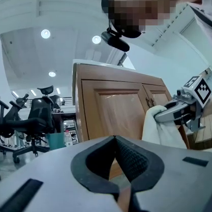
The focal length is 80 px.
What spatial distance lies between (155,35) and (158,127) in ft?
12.054

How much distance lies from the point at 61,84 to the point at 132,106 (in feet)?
29.061

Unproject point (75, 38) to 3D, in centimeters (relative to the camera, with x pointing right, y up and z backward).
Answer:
(-206.5, 425.3, -379.2)

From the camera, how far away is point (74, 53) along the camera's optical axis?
488.6 centimetres

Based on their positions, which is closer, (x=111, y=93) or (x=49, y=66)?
(x=111, y=93)

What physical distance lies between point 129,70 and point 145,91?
0.139 metres

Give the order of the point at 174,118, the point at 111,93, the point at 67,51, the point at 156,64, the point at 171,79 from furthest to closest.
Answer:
the point at 67,51, the point at 156,64, the point at 171,79, the point at 111,93, the point at 174,118

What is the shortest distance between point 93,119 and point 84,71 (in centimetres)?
16.6

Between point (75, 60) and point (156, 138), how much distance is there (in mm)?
378

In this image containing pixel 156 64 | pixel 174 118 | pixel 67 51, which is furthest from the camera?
pixel 67 51

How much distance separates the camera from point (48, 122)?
952mm

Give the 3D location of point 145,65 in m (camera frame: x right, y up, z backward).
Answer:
(1.856, 1.946, -3.083)

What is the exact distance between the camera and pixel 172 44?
167.9cm

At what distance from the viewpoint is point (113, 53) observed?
475.6cm

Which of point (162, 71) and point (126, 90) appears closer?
point (126, 90)

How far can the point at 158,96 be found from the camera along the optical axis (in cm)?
36.6

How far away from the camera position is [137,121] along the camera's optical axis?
256 millimetres

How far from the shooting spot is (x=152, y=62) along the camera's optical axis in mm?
2705

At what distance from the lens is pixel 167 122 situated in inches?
7.39

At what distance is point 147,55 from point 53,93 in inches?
362.79

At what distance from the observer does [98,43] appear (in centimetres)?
439.1

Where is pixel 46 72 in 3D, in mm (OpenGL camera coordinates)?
(-5336, 2818, -5604)

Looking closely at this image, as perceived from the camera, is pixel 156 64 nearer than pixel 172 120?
No
